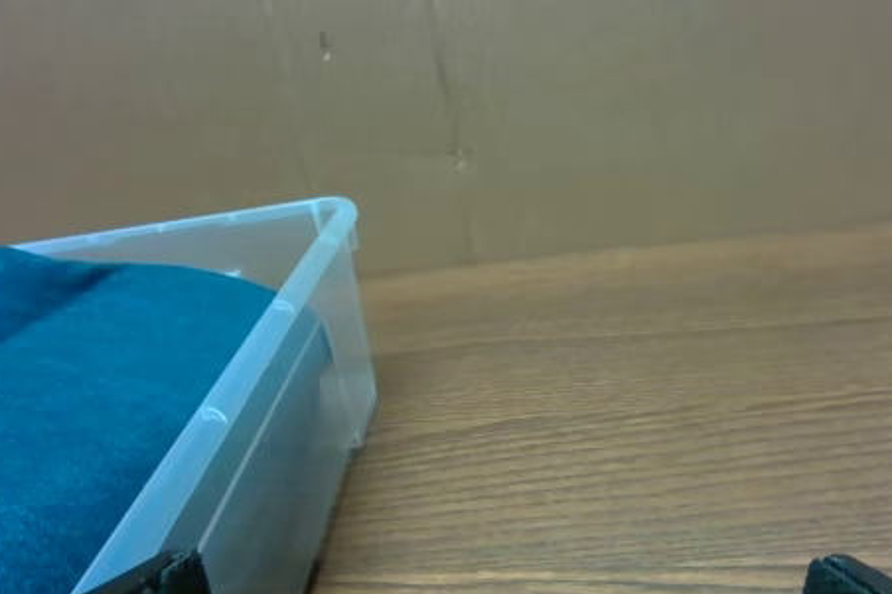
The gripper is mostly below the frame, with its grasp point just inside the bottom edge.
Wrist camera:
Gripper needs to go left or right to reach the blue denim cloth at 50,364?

left

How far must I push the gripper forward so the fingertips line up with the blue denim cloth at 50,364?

about 18.5 cm

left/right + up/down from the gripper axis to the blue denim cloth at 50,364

left: 20.6 cm / down: 5.3 cm

